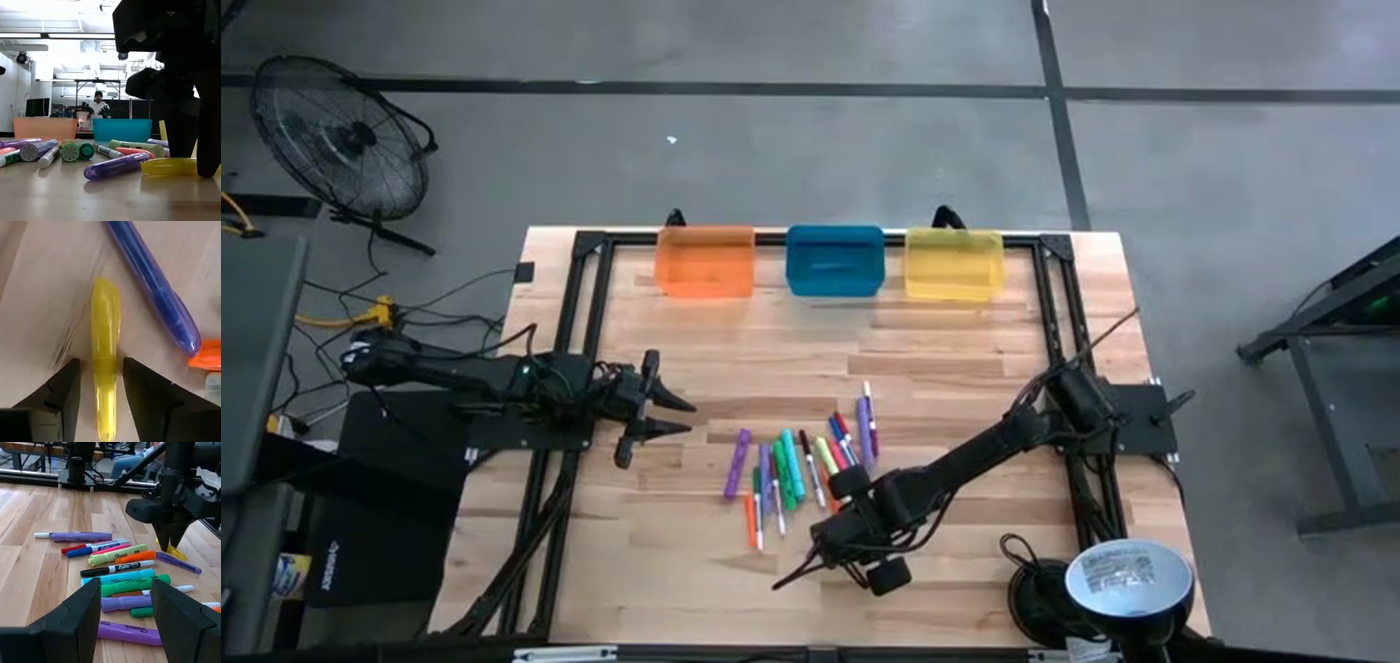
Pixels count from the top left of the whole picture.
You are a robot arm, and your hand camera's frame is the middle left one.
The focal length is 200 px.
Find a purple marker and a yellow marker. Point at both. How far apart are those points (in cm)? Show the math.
Purple marker: pixel (154, 294), depth: about 9.3 cm
Yellow marker: pixel (104, 343), depth: about 9.7 cm
Gap across the image: about 3.3 cm
Depth gap = 9.7 - 9.3 = 0.4 cm
Total distance = sqrt(gap across the image^2 + depth gap^2) = sqrt(3.3^2 + 0.4^2) = 3.3 cm
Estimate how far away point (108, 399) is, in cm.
10.1
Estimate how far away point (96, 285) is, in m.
0.096
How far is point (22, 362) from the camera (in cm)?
10.7
